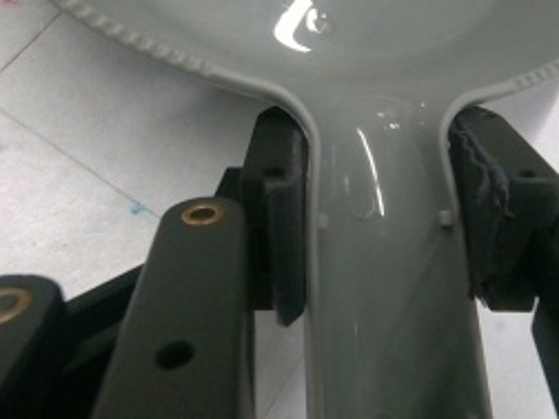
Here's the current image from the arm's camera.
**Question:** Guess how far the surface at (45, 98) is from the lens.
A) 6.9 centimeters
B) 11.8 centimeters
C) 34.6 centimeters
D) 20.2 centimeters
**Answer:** B

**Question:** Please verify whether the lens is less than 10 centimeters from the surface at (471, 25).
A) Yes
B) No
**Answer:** B

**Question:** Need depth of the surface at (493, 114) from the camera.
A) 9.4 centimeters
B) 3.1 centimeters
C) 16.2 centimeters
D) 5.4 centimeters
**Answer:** A

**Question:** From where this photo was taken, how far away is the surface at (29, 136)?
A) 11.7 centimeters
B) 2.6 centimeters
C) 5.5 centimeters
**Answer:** A

